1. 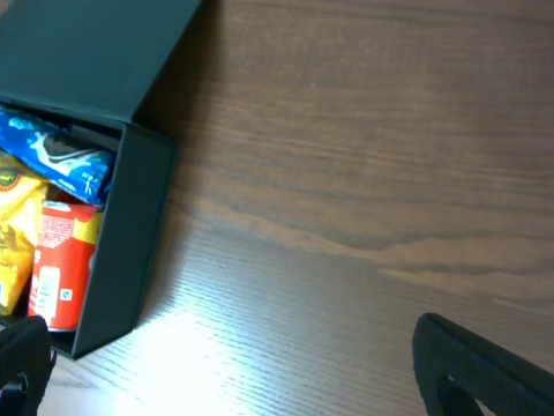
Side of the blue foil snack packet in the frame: left.
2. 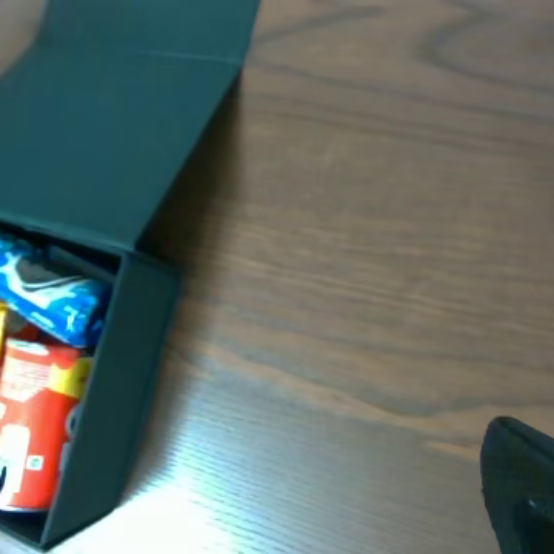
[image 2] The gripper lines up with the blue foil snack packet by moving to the left.
